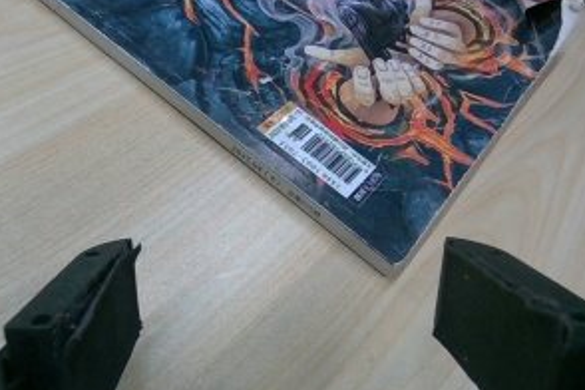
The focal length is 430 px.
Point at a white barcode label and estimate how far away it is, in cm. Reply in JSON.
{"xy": [303, 138], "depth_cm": 14.9}
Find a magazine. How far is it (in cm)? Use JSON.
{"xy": [355, 88], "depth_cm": 16.6}
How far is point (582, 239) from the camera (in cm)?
16.1
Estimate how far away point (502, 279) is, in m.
0.07
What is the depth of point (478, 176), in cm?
16.7
